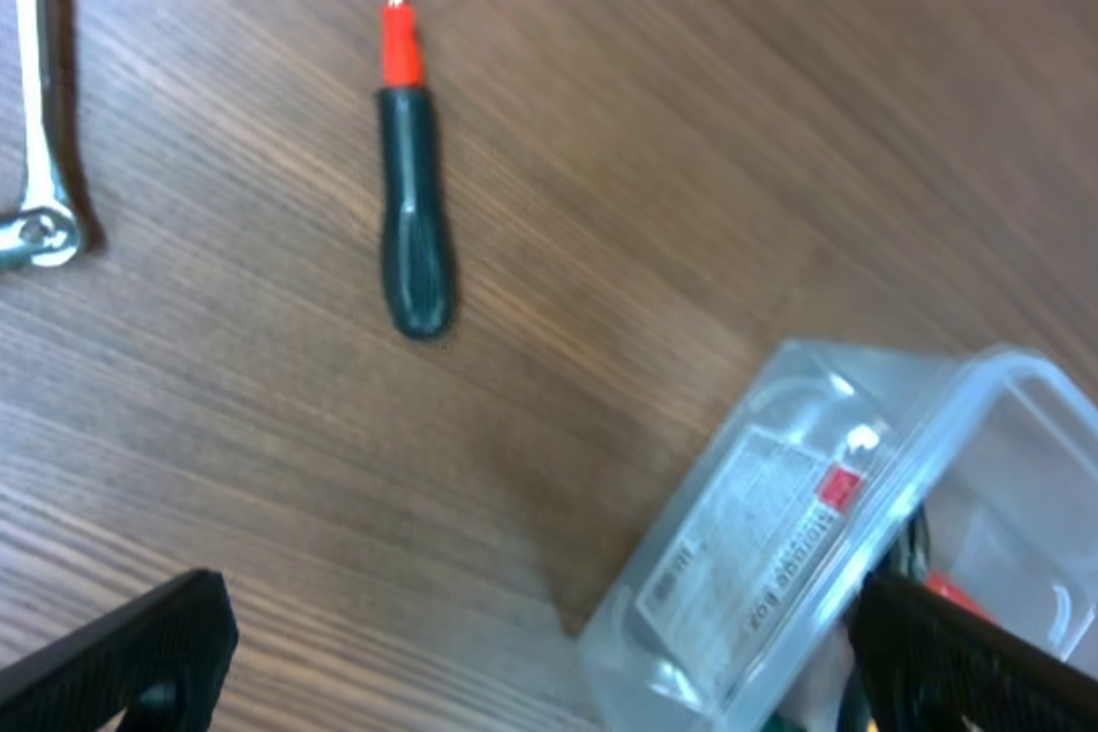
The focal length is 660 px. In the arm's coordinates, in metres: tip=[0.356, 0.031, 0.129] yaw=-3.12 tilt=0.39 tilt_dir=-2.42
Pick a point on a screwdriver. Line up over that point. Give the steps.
Screwdriver: pixel (417, 263)
Where the gripper would land: (419, 382)
Gap right in the picture: about -0.001 m
Gap up in the picture: about 0.041 m
Picture right, in the arm's axes = (cos(yaw), sin(yaw)) = (cos(-3.12), sin(-3.12)) = (-1.000, -0.022)
Picture up, in the arm's axes = (-sin(yaw), cos(yaw)) = (0.022, -1.000)
Move = gap right * picture right + gap up * picture up = -0.001 * (-1.000, -0.022) + 0.041 * (0.022, -1.000) = (0.002, -0.041) m
Goal = tip + move = (0.356, 0.031) + (0.002, -0.041) = (0.358, -0.010) m
Length of the move = sqrt(0.002^2 + (-0.041)^2) = 0.041 m
Lined up to begin with (within 0.02 m)? 0.041 >= 0.02, so no
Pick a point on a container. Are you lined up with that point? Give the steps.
Container: pixel (865, 430)
Where the gripper would land: (419, 382)
Gap right in the picture: about 0.128 m
Gap up in the picture: about -0.007 m
Picture right, in the arm's axes = (cos(yaw), sin(yaw)) = (cos(-3.12), sin(-3.12)) = (-1.000, -0.022)
Picture up, in the arm's axes = (-sin(yaw), cos(yaw)) = (0.022, -1.000)
Move = gap right * picture right + gap up * picture up = 0.128 * (-1.000, -0.022) + (-0.007) * (0.022, -1.000) = (-0.128, 0.004) m
Goal = tip + move = (0.356, 0.031) + (-0.128, 0.004) = (0.228, 0.035) m
Length of the move = sqrt((-0.128)^2 + 0.004^2) = 0.128 m
Lined up (within 0.02 m)? 0.128 >= 0.02, so no
